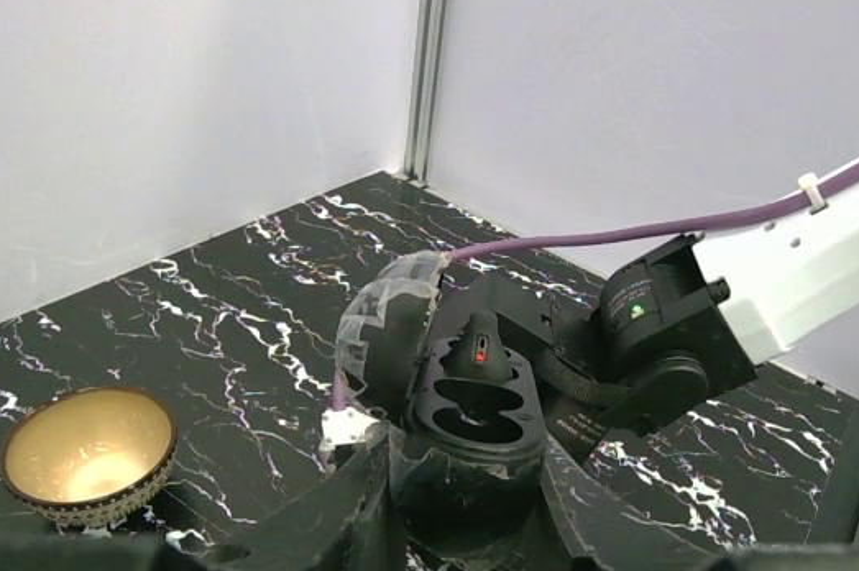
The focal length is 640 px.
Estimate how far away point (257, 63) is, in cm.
70.0
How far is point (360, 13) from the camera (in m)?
0.786
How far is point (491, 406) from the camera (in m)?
0.121
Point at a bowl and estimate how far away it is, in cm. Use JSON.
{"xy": [87, 458], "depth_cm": 47.9}
